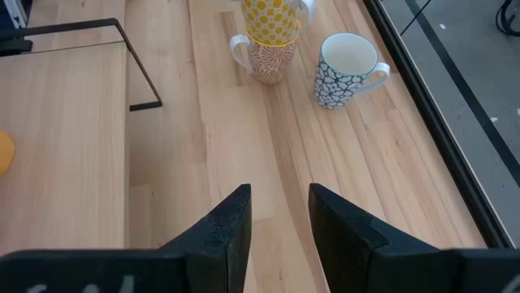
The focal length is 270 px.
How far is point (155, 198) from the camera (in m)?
0.41
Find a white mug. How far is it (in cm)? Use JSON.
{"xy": [349, 63], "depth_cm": 41.1}
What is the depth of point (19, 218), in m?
0.24
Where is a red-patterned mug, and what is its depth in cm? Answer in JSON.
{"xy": [270, 58], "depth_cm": 42.3}
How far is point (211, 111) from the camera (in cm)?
47.1
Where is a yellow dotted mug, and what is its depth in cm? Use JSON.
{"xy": [271, 15], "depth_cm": 35.3}
